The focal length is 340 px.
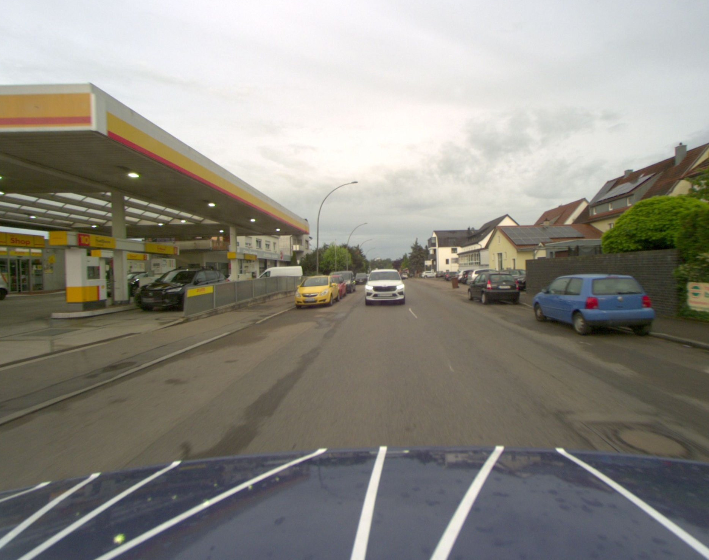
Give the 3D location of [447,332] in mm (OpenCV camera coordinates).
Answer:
(2615, 1447, 9328)

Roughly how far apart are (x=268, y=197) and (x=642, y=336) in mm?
18349

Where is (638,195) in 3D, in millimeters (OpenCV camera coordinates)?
(27721, -8236, 31006)

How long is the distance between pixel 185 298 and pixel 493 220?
240 ft

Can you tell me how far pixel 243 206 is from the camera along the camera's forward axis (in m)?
17.2

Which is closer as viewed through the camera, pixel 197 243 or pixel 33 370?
pixel 33 370

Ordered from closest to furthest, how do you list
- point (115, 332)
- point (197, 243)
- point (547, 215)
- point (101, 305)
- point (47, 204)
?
point (115, 332)
point (101, 305)
point (47, 204)
point (197, 243)
point (547, 215)

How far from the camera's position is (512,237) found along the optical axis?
35724 mm

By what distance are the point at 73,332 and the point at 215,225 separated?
1613 centimetres

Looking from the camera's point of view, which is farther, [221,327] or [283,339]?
[221,327]

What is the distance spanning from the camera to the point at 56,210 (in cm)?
1997

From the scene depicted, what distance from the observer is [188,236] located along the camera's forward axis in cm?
3341

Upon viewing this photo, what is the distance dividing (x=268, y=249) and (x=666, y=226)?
1753 inches

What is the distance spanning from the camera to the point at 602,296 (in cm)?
765

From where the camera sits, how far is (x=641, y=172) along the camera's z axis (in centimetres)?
3516

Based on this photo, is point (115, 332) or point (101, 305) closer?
point (115, 332)

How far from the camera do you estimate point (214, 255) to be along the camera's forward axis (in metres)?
35.9

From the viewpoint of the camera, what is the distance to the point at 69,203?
1802 cm

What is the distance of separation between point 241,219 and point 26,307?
10.9 meters

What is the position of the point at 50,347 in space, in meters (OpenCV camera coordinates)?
(-7.26, 1.63, 9.04)

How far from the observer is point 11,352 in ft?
28.3

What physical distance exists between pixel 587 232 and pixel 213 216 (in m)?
37.3

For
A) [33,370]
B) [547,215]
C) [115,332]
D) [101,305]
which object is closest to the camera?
[33,370]
